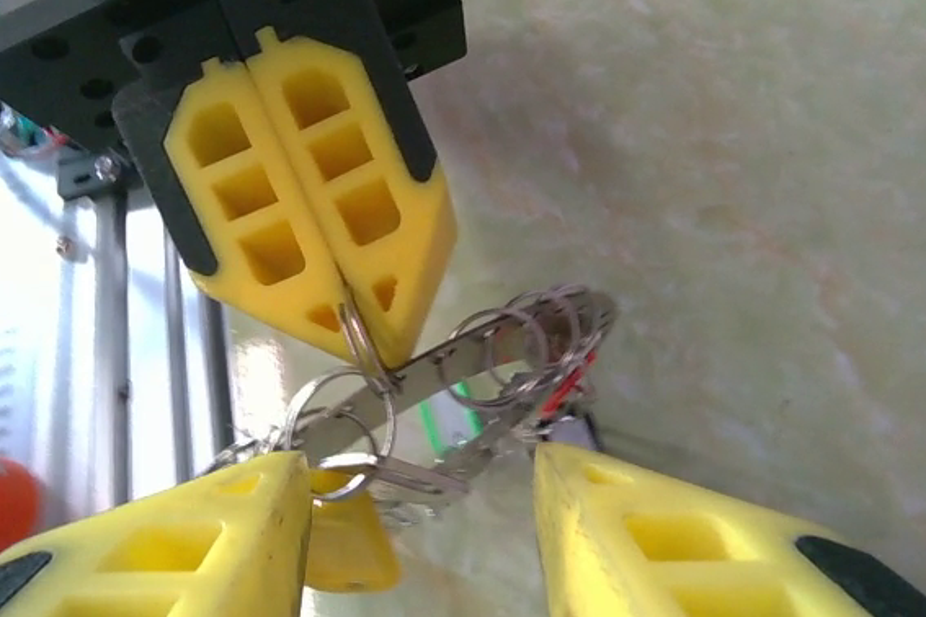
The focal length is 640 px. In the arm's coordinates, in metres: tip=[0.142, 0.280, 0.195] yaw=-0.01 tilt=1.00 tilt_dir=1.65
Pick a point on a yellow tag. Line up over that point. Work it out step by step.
Yellow tag: pixel (351, 549)
Spot straight below the gripper: (483, 572)
Gap right in the picture ≈ -0.020 m
Gap up in the picture ≈ -0.005 m, after correcting for the viewing angle (in raw pixels, the point is above the landing spot)
Picture right, in the arm's axes = (cos(yaw), sin(yaw)) = (cos(-0.01), sin(-0.01)) = (1.000, -0.010)
Picture up, in the arm's axes = (-sin(yaw), cos(yaw)) = (0.010, 1.000)
Move = gap right × picture right + gap up × picture up = -0.020 × (1.000, -0.010) + (-0.005) × (0.010, 1.000) = (-0.020, -0.005) m
New position = tip + move = (0.142, 0.280) + (-0.020, -0.005) = (0.122, 0.275) m
Length of the move = √((-0.020)² + (-0.005)²) = 0.021 m
Lined up to begin with (within 0.02 m)? 0.021 ≥ 0.02, so no
